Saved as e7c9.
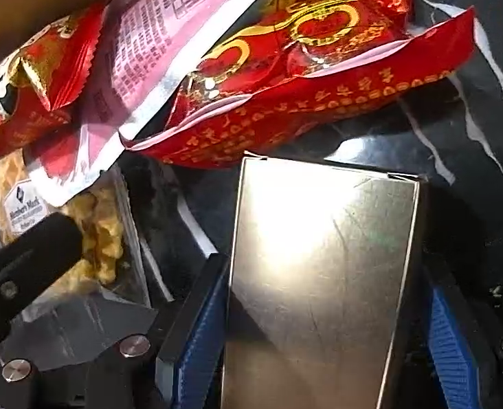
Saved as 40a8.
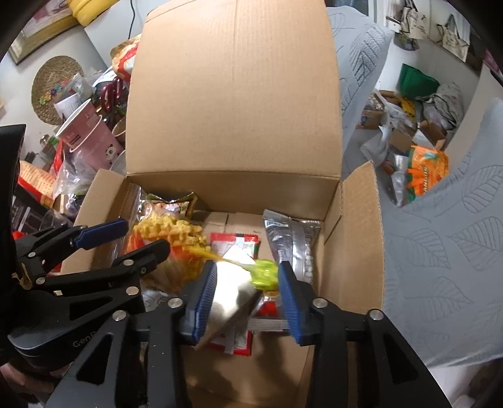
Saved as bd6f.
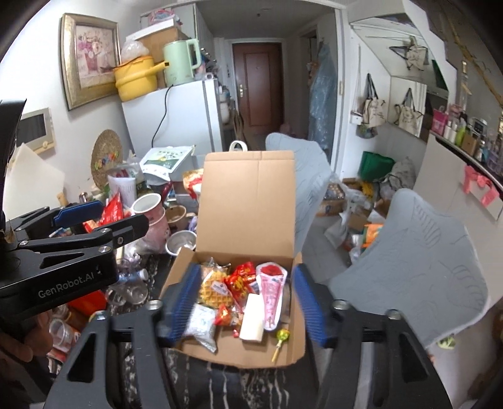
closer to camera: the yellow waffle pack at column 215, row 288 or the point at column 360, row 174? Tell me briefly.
The yellow waffle pack at column 215, row 288, I think.
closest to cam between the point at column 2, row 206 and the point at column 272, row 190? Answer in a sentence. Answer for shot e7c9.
It's the point at column 272, row 190.
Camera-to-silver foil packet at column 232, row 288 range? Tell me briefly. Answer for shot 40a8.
15.3 centimetres, roughly.
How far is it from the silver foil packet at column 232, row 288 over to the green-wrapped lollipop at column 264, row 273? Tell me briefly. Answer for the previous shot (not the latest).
Approximately 2.9 centimetres.
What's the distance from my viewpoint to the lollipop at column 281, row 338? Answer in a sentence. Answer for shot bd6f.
I'd estimate 32.7 centimetres.
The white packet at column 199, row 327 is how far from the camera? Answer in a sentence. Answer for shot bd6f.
The white packet at column 199, row 327 sits about 33.3 centimetres away.
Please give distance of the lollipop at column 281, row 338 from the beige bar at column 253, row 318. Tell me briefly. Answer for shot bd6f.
7.4 centimetres
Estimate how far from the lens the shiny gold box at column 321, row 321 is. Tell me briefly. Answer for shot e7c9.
Looks like 9.7 centimetres.
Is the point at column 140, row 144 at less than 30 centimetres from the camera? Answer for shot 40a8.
yes
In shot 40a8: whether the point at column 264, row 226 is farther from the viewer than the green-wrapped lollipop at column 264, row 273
yes
